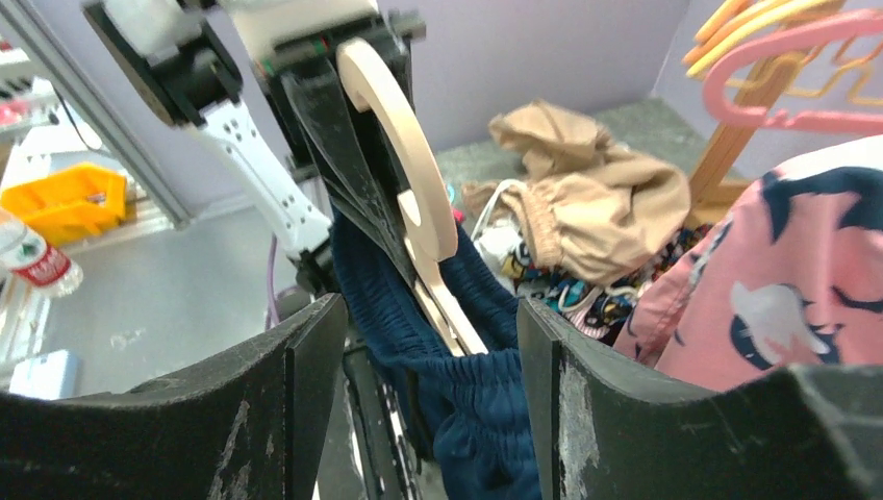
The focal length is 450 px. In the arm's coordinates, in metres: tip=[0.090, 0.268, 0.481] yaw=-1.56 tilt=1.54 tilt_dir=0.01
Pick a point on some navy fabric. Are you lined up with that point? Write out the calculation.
Navy fabric: at (470, 395)
Spot straight below the gripper: (442, 371)
Offset right in the image: about 0.012 m
Offset up in the image: about -0.011 m
Image right, in the arm's axes = (cos(yaw), sin(yaw)) = (cos(-1.56), sin(-1.56)) = (0.011, -1.000)
Image up, in the arm's axes = (-sin(yaw), cos(yaw)) = (1.000, 0.011)
Move = offset right * image right + offset up * image up = 0.012 * (0.011, -1.000) + (-0.011) * (1.000, 0.011) = (-0.011, -0.012) m
Target = tip + move = (0.090, 0.268) + (-0.011, -0.012) = (0.079, 0.256) m
Distance to move = sqrt((-0.011)^2 + (-0.012)^2) = 0.016 m
Lined up (within 0.02 m)? 0.016 < 0.02, so yes
